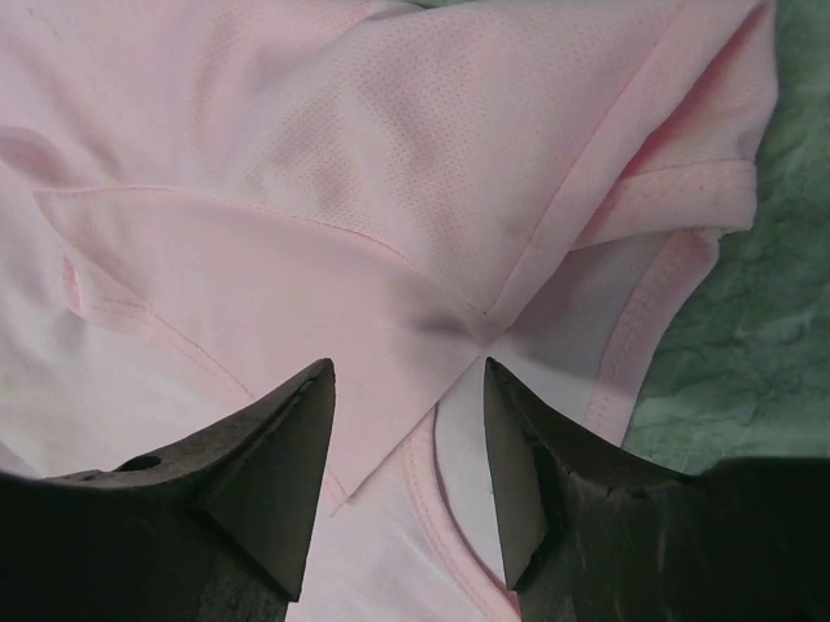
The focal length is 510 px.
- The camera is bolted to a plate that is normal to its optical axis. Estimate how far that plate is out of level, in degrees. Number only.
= 34
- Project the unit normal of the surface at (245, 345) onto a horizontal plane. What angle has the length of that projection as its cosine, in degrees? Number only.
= 90
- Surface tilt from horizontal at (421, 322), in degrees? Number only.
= 0
